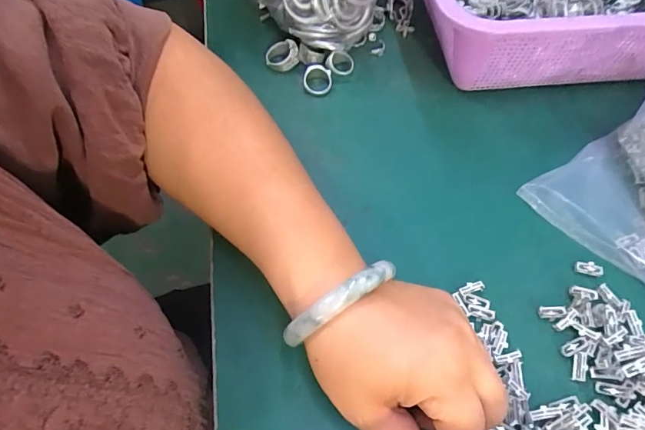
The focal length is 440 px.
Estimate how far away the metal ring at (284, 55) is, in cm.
37.2
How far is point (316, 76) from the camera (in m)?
0.360
